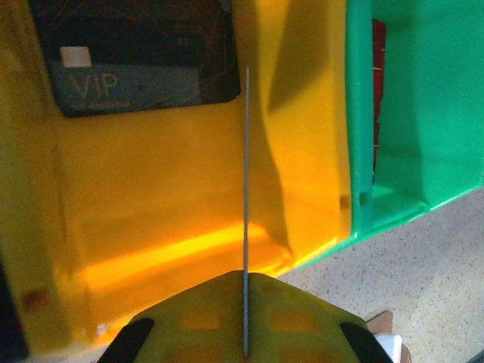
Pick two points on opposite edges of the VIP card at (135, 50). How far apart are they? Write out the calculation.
Real span ≈ 9.1 cm
Opposite edges: (44, 59), (233, 42)
Span in pixels = √((233 - 44)² + (59 - 42)²) = 190 px
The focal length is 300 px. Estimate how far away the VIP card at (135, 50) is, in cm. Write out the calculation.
Distance = focal length · real span / span in pixels = 300 · 9.1 / 190 = 14.4 cm
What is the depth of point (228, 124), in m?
0.172
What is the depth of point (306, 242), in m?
0.146
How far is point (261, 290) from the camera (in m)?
0.077
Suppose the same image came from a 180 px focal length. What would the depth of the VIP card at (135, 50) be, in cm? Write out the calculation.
Distance = focal length · real span / span in pixels = 180 · 9.1 / 190 = 8.6 cm
